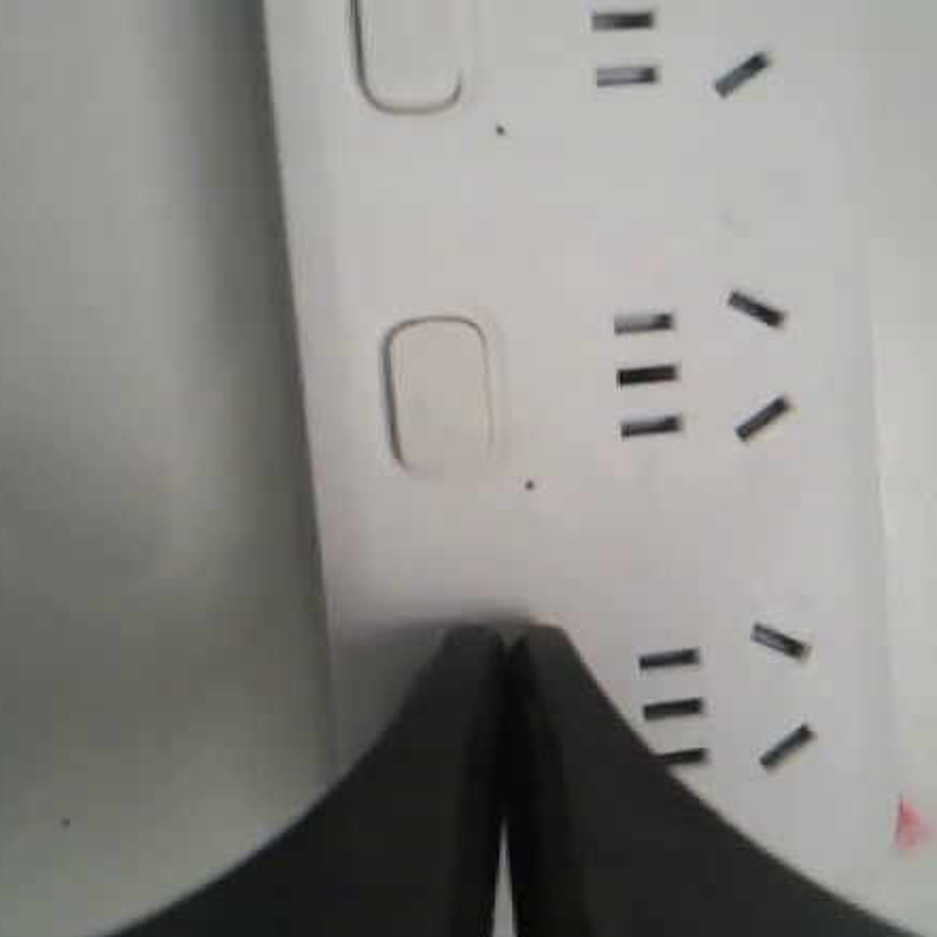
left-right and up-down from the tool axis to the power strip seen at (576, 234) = right: 1 cm, up: 6 cm
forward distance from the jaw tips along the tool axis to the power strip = 2 cm
